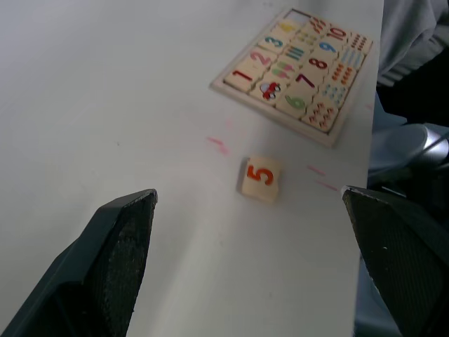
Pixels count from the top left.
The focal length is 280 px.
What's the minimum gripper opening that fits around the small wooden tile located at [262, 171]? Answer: 0.027 meters.
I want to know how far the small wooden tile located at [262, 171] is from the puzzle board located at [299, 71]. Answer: 0.136 meters.
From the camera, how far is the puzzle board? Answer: 0.290 meters.
